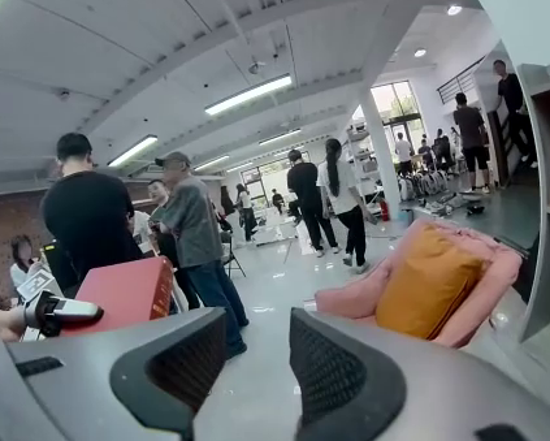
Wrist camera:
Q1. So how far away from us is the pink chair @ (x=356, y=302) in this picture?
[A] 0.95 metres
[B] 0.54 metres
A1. [A] 0.95 metres

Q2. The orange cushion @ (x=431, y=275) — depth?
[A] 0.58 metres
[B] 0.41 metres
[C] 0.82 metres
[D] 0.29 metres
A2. [A] 0.58 metres

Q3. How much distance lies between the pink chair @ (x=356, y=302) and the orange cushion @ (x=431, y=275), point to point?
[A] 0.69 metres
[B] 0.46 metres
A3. [B] 0.46 metres

